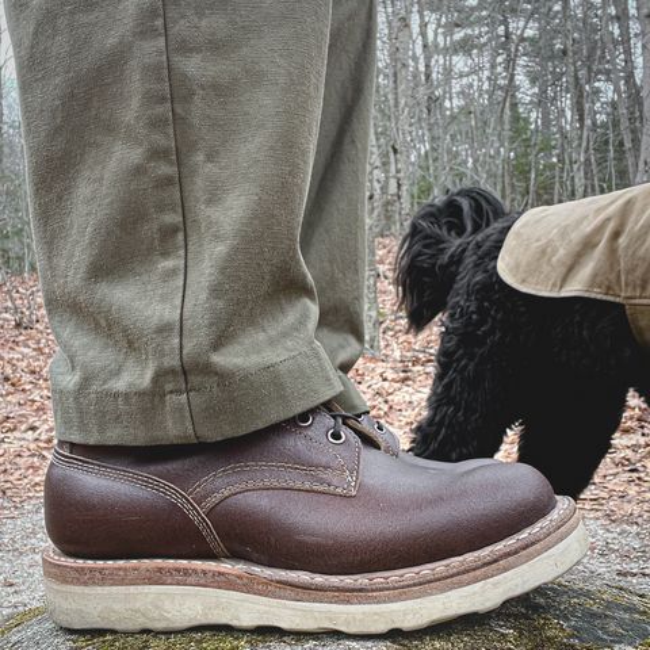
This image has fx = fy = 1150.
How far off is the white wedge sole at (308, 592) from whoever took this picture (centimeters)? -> 64.9 cm
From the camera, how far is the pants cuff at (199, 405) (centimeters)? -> 64.7 cm
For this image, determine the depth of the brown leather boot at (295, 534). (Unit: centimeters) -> 65.6 cm
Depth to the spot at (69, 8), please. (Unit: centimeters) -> 63.2 cm
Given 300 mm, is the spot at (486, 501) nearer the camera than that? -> no
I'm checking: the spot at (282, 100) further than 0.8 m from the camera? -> no
